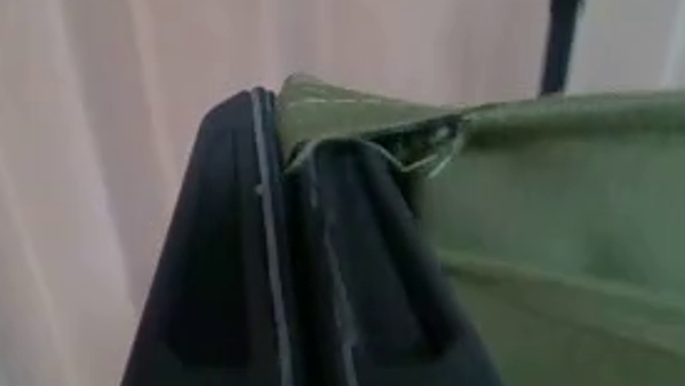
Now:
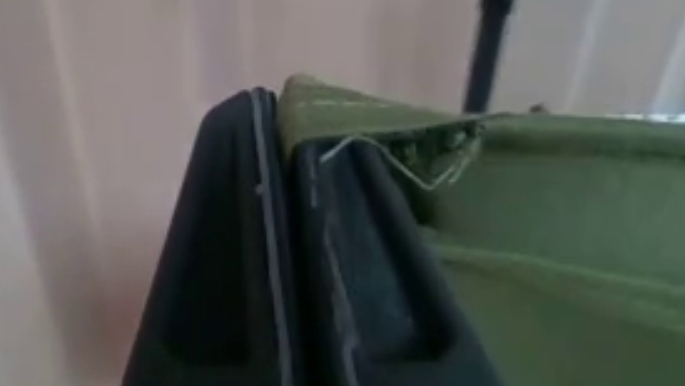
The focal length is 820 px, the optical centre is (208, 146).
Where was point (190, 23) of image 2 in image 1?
[271, 33]
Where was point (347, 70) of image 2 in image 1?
[425, 82]
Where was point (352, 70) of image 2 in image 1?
[430, 82]
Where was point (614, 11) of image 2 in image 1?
out of view
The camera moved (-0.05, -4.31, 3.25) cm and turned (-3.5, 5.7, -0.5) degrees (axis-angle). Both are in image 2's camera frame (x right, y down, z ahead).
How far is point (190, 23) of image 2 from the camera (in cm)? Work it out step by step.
In image 1: (271, 33)
Lens distortion: small
Corrected for the turn = (271, 33) rotated by (3.5, -5.7, 0.5) degrees = (191, -18)
Disparity in y = -18 - 23 = -41 px
Pixels from centre = -18 - 146 = -164 px
Depth = (focal length * move down - pixels from centre * move ahead) / disparity = (820 * (-4.31) - (-164) * 3.25) / (-41) = (-3534.2 - (-533)) / (-41) = -3001.2 / (-41) = 73.2 cm
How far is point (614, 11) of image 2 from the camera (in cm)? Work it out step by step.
In image 1: out of view, so can't triangulate
Depth ≈ 102.6 cm
